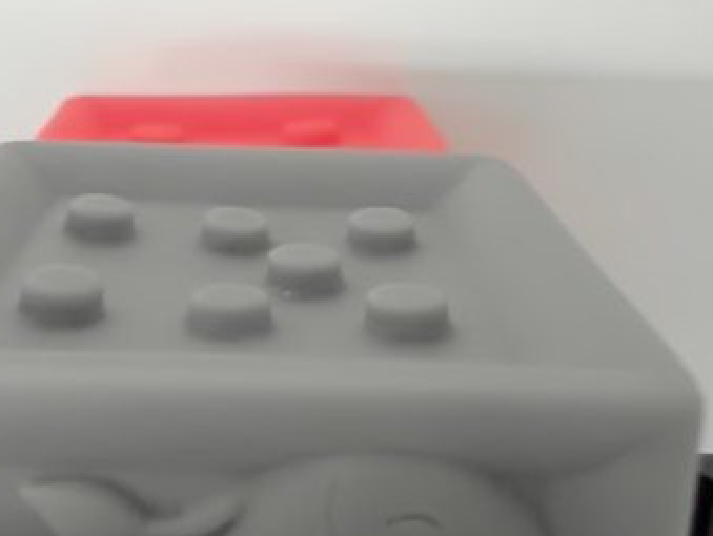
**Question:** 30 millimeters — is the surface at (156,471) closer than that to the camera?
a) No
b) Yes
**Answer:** a

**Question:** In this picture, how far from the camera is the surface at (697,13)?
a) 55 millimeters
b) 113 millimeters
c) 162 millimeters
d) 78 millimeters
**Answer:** c

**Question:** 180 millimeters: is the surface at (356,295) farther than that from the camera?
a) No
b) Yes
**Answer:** a

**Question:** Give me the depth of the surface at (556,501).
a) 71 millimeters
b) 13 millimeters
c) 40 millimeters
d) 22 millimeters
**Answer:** a

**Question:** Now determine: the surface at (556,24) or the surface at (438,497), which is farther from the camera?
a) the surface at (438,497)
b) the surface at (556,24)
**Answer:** b

